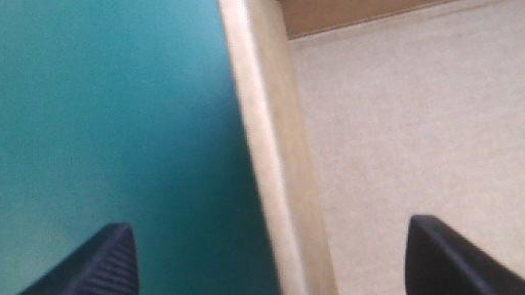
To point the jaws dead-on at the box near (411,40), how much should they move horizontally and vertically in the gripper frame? Move 5.2cm to the right and 3.4cm up.
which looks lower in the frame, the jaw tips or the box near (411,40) The jaw tips are lower in the frame.
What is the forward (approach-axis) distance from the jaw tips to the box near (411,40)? Approx. 8.2cm.
